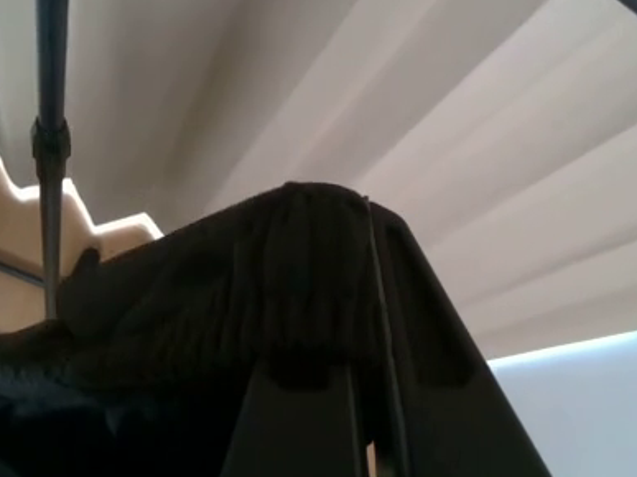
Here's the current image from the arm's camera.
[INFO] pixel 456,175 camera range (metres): 0.825
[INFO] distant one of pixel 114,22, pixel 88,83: pixel 88,83
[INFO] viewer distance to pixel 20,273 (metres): 1.169
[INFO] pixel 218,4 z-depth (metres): 0.686
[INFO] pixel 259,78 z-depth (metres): 0.761
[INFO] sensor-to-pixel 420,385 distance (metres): 0.087
